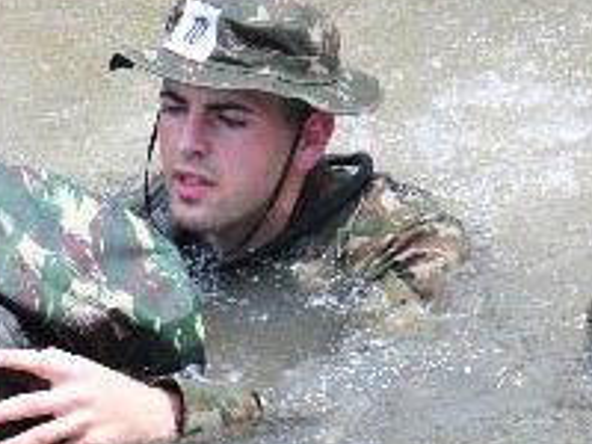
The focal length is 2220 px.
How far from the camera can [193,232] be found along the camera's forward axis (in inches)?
191

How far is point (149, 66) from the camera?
4.60 meters

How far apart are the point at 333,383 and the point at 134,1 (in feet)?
8.30

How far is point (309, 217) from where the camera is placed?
4894 mm

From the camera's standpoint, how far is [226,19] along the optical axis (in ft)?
15.2

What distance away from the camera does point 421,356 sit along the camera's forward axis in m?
4.64

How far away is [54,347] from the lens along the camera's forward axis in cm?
407

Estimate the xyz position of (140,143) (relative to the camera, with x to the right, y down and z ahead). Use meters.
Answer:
(-0.42, -0.21, 5.98)

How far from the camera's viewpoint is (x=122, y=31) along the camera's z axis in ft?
21.7

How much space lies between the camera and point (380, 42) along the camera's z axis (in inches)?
254

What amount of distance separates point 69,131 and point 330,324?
1.51m

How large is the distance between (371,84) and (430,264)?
0.41 m

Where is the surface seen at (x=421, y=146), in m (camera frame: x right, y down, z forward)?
(0.32, -0.20, 5.86)

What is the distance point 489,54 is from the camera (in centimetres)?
638

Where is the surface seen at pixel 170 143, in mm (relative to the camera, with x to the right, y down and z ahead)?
(-267, -167, 4730)
